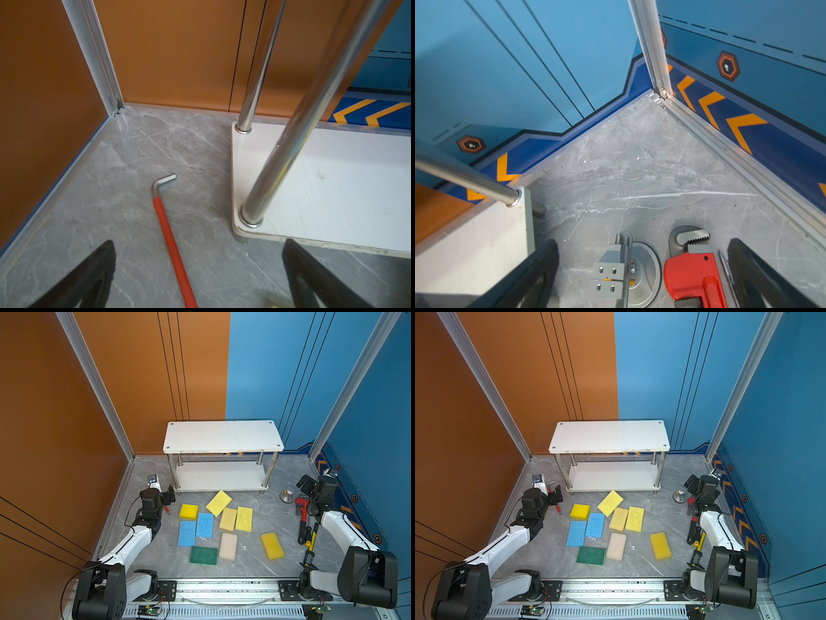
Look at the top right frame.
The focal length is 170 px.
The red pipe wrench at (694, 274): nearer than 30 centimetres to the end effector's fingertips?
Yes.
